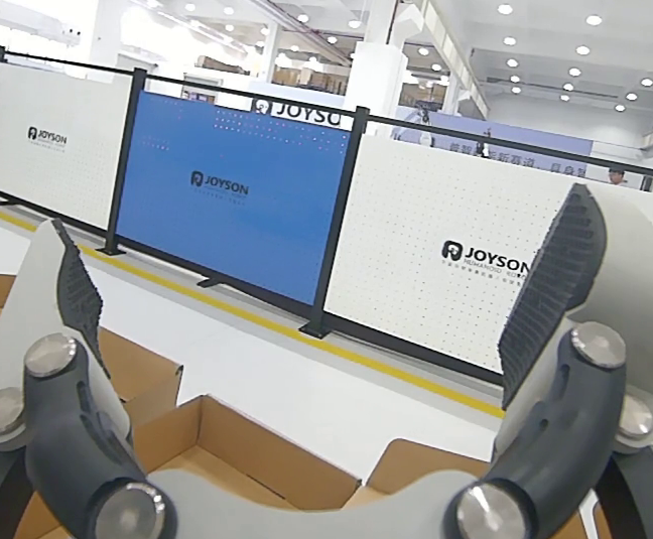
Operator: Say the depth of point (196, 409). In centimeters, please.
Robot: 58.2 centimeters
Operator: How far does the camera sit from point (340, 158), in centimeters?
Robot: 207.3 centimeters
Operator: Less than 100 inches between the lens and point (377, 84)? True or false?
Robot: false
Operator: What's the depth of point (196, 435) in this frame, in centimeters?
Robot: 59.2 centimeters
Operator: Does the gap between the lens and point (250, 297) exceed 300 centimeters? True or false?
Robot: false
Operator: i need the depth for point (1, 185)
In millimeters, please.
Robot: 2800 millimeters
